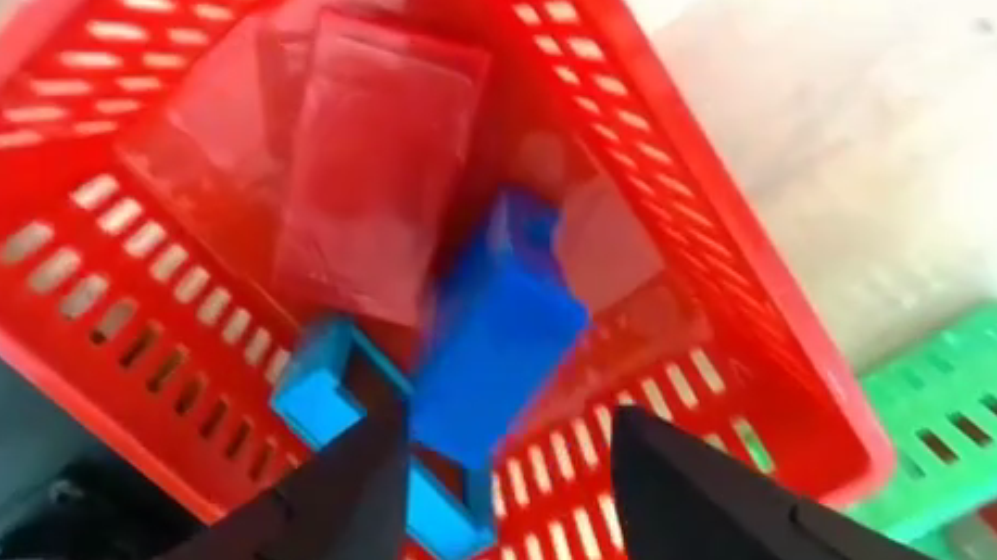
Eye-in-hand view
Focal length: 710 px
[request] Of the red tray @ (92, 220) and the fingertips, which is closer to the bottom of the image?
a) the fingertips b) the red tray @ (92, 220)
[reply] a
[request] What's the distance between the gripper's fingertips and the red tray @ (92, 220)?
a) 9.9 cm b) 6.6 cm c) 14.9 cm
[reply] a
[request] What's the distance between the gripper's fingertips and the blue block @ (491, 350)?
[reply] 1.8 cm
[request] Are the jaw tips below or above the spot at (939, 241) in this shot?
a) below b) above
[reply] a
